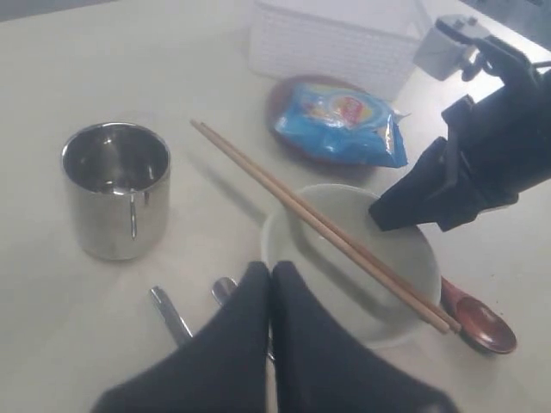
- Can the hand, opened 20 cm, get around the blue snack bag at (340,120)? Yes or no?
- Yes
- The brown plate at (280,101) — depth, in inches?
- 18.5 in
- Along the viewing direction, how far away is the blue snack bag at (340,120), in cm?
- 42.9 cm
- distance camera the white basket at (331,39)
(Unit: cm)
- 50.7 cm
